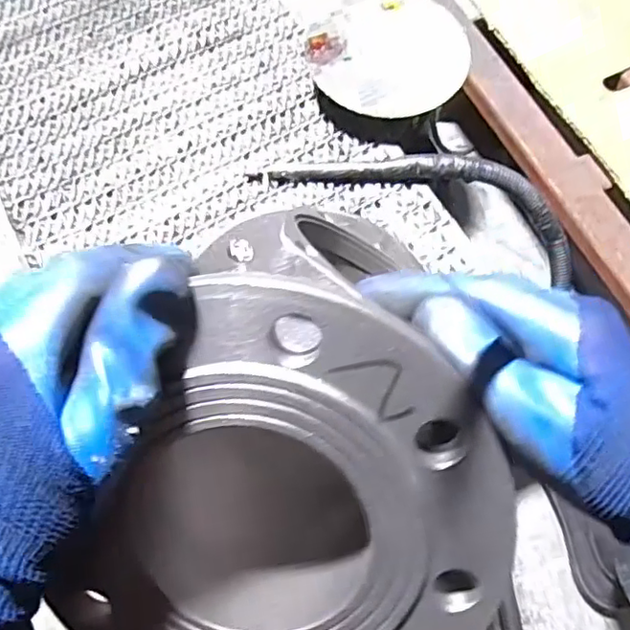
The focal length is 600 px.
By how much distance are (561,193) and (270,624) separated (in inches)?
23.55

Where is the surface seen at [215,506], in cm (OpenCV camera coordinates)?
(-5.7, 11.0, 33.9)

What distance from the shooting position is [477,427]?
22.9 centimetres

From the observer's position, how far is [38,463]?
194mm

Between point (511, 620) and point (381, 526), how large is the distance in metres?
0.498

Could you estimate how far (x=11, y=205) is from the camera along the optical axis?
0.607m

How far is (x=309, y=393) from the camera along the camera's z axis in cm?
23.1

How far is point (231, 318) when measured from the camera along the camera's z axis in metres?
0.224

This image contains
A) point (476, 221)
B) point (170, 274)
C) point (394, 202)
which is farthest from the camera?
point (476, 221)

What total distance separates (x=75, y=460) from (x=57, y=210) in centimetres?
47.4

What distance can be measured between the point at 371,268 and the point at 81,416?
22.8cm

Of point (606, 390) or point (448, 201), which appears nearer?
point (606, 390)

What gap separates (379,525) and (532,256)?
0.638 metres

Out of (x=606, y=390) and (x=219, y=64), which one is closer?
(x=606, y=390)

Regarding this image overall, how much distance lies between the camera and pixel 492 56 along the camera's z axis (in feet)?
2.509

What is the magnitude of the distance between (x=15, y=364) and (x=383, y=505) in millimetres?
146

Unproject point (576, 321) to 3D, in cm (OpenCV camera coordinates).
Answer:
(9.6, 0.2, 22.5)

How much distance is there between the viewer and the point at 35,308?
209 millimetres

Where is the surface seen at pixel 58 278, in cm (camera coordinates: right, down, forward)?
(-9.4, -1.3, 21.8)

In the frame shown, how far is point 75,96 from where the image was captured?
662 millimetres

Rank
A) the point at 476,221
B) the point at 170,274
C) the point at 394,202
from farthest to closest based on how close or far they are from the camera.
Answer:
the point at 476,221 > the point at 394,202 > the point at 170,274

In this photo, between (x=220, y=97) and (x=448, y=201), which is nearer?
(x=220, y=97)

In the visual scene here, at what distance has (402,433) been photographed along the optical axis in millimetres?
231
